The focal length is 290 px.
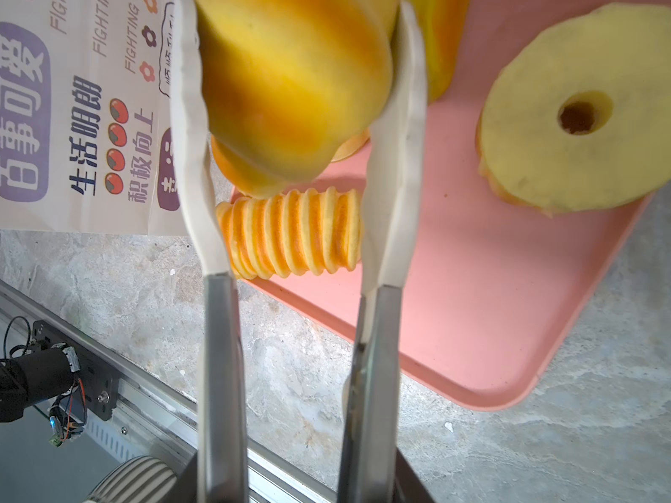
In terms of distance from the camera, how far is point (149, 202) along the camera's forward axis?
0.24 m

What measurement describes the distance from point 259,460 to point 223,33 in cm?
32.6

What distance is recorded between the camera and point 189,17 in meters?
0.07

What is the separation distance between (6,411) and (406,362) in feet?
1.45

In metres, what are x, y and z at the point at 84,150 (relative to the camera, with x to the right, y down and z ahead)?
(-0.178, -0.067, 0.184)

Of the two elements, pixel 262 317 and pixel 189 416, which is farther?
pixel 189 416

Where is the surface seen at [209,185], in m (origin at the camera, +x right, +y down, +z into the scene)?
(-0.031, -0.015, 0.067)

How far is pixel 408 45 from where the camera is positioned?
0.287ft

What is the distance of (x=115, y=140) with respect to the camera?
20.3 cm

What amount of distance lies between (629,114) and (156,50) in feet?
1.00

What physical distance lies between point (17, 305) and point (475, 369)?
0.67m

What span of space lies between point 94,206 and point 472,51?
28.8 cm

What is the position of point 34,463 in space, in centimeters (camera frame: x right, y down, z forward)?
(-52.4, 34.4, 40.3)

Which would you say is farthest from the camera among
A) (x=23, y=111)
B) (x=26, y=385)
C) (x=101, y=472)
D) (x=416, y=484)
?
(x=101, y=472)

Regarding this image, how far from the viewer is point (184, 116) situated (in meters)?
0.07

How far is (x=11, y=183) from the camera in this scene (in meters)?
0.15

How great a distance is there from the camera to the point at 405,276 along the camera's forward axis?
7.3 centimetres

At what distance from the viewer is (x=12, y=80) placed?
148mm

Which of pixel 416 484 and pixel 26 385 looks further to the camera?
pixel 26 385

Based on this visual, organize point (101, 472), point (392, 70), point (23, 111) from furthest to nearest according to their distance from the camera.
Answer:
point (101, 472)
point (23, 111)
point (392, 70)

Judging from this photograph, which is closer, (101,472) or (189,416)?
(189,416)

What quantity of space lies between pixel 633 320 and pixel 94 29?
0.39 meters

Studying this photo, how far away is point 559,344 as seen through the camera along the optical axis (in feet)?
0.63
